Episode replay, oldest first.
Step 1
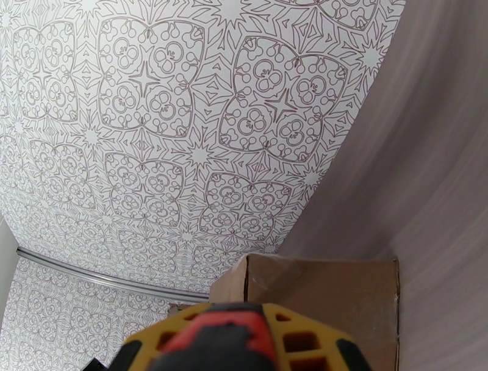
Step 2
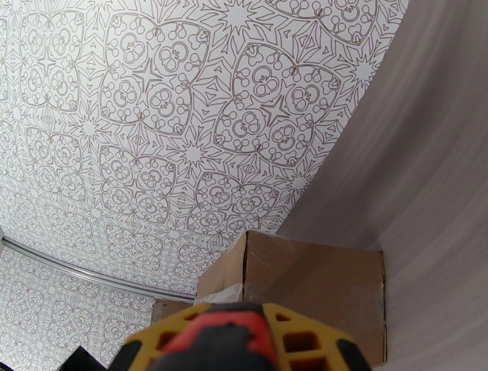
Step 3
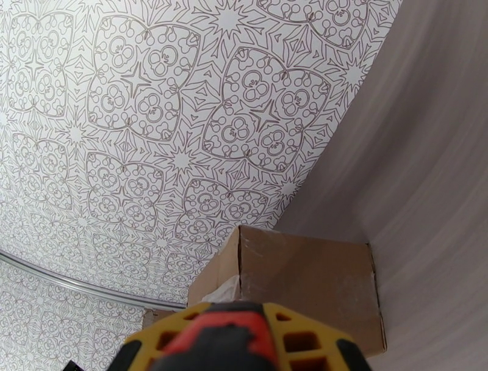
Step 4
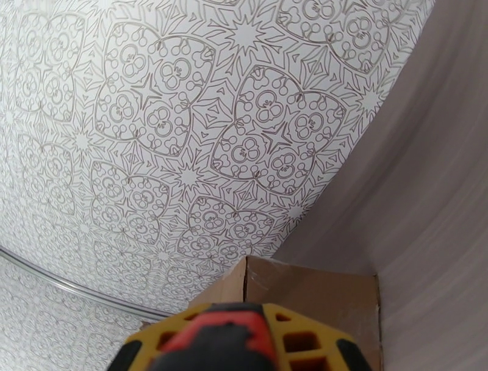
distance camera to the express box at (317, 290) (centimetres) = 21.0
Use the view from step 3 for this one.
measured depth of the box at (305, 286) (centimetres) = 20.4
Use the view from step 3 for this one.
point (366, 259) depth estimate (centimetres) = 24.5
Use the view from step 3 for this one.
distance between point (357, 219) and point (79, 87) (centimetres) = 45.8
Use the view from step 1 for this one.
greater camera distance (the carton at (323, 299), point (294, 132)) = point (294, 132)
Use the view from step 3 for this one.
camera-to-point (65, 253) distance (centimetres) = 60.6
